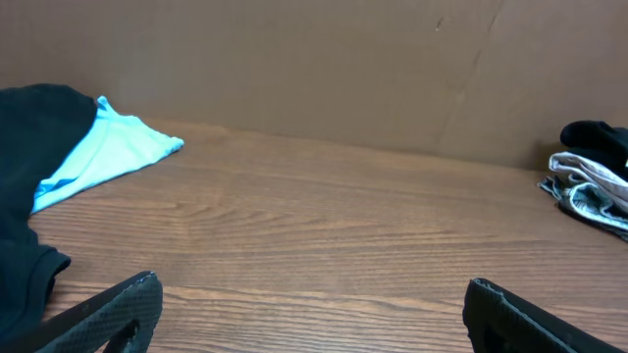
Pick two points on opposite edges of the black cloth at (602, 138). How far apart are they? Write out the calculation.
True size ~ 6.7 cm
Edges: (593, 159), (609, 125)
Apparent size = sqrt((609 - 593)**2 + (159 - 125)**2) = 38 px
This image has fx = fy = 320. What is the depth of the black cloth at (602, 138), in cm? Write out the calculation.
Depth = focal length * true size / apparent size = 320 * 6.7 / 38 = 56.4 cm
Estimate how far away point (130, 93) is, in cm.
54.0
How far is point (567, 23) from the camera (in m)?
0.560
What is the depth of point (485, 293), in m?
0.085
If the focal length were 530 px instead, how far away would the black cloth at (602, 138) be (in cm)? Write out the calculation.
Depth = focal length * true size / apparent size = 530 * 6.7 / 38 = 93.4 cm
